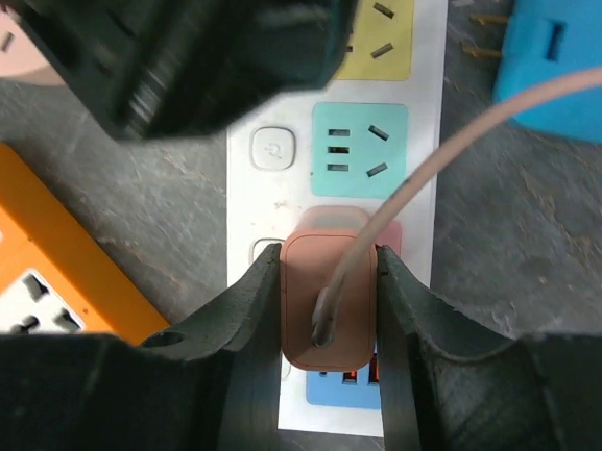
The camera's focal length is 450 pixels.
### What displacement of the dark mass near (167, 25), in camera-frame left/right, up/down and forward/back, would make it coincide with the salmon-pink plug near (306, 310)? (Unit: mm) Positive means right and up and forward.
(14, -54, 67)

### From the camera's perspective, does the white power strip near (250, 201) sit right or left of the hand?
left

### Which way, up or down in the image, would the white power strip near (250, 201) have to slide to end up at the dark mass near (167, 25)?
up

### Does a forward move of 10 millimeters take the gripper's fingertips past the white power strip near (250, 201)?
No.

